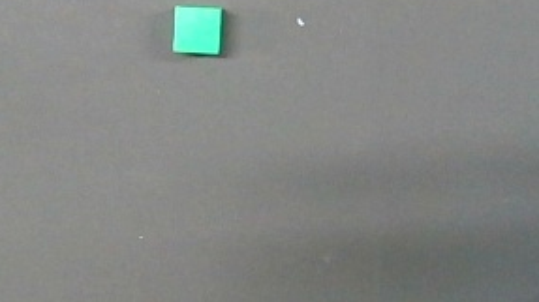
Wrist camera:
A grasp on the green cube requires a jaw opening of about 4 centimetres.
